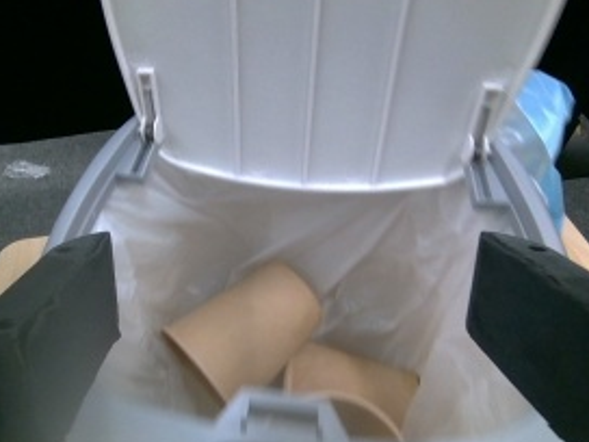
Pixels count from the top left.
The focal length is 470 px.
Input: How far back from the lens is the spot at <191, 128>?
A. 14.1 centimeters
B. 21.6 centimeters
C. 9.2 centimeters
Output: B
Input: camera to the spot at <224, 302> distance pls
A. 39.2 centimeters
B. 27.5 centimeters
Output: B
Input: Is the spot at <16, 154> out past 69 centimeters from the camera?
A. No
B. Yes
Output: B
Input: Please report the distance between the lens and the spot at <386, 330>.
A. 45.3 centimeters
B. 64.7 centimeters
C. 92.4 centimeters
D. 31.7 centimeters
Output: D
